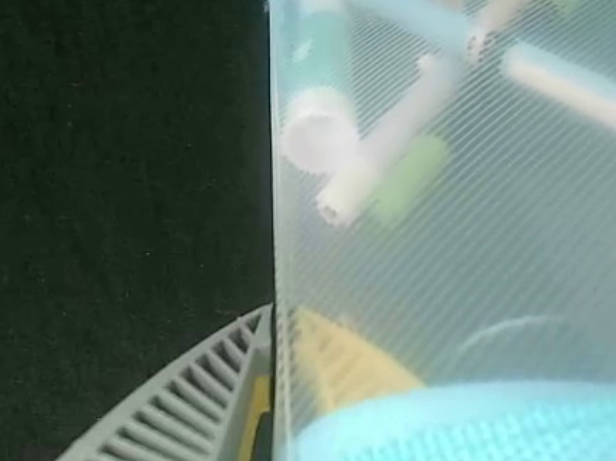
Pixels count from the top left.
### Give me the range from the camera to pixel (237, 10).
About 273 millimetres.

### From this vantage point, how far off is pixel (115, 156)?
Approximately 279 millimetres.

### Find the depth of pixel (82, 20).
278 millimetres or so.

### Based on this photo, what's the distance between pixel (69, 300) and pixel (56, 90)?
roughly 90 millimetres

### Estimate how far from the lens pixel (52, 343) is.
About 295 millimetres from the camera.

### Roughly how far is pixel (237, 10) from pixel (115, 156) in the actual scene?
roughly 80 millimetres

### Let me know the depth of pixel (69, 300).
291 millimetres or so.

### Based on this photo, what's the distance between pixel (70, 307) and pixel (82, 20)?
approx 122 millimetres

